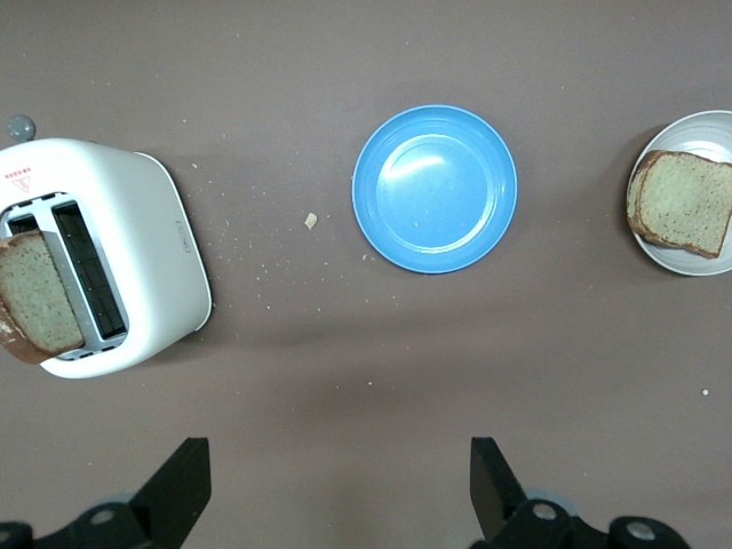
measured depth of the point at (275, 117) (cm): 54
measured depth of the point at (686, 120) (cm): 52
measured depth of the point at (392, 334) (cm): 58
